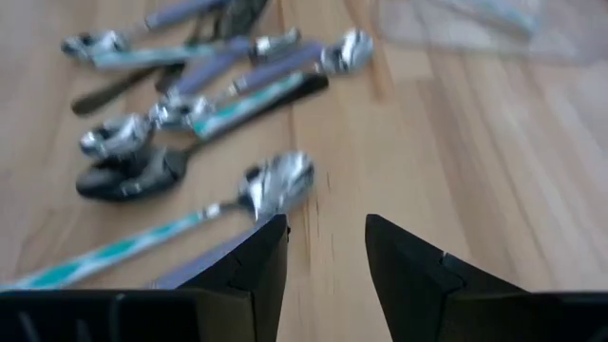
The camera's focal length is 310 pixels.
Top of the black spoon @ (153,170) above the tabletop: 1.1 inches
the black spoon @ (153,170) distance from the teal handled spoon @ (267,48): 5.8 inches
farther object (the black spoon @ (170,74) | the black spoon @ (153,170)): the black spoon @ (170,74)
